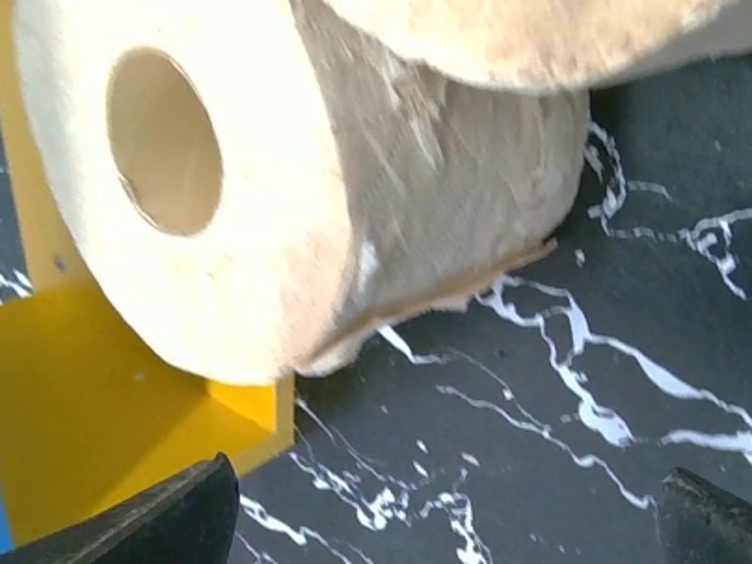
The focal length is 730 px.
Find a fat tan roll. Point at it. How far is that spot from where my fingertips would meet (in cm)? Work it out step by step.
Where the fingertips would meet: pixel (442, 482), depth ≈ 14.9 cm
Fat tan roll: pixel (276, 188), depth ≈ 14.5 cm
Ahead = object depth − fingertip depth = 14.5 − 14.9 = -0.4 cm
Right of the fingertips ≈ -3.3 cm
Down from the fingertips ≈ -5.9 cm
Distance = √(ahead² + right² + down²) = √((-0.4)² + (-3.3)² + (-5.9)²) = 6.8 cm
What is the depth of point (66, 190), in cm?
18.9
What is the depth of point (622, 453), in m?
0.249
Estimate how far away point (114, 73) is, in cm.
16.2
